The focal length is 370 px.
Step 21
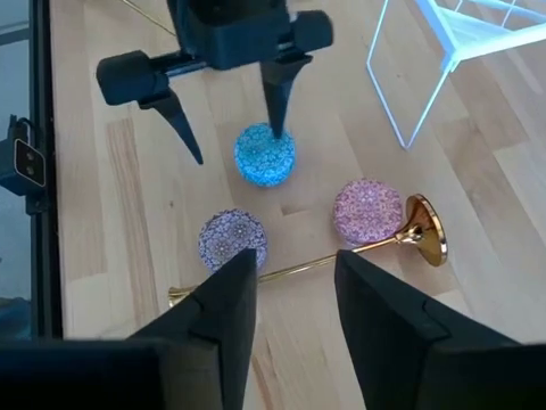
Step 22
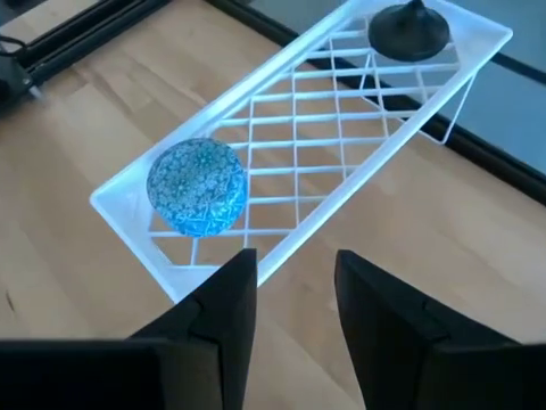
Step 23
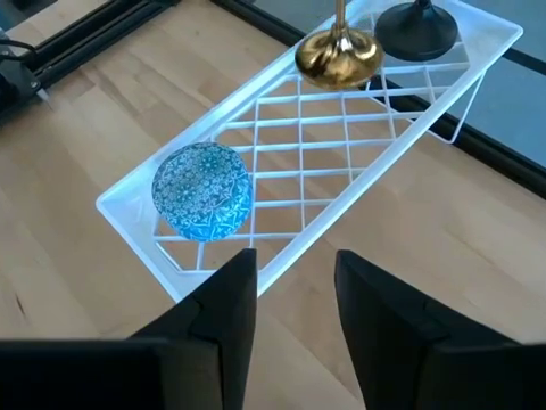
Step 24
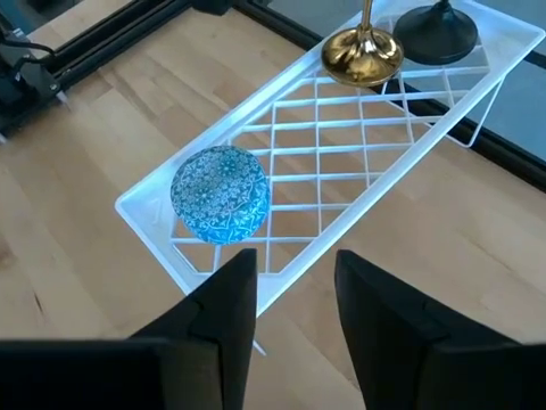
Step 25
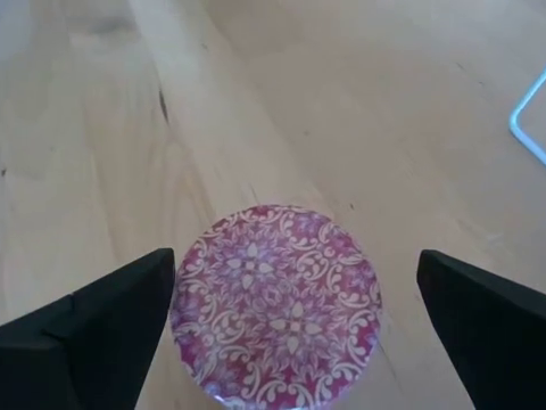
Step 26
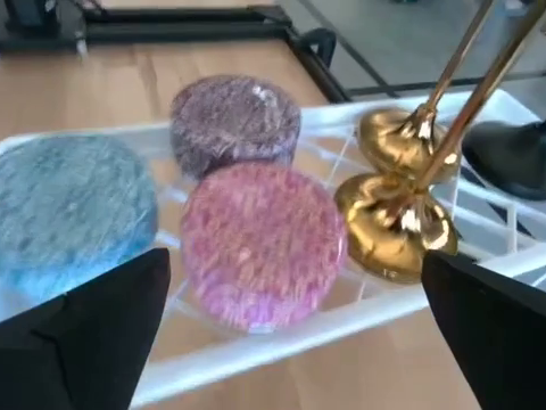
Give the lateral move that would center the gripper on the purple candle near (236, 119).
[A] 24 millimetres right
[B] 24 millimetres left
B

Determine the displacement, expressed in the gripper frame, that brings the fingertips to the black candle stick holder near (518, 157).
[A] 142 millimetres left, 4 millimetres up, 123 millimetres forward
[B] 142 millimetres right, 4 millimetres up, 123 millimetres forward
B

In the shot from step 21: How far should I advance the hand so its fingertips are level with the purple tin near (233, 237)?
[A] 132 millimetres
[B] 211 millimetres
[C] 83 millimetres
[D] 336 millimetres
B

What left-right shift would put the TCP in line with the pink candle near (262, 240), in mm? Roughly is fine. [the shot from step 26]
12 millimetres left

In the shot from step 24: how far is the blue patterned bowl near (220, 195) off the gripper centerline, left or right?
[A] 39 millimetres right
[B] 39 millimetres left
B

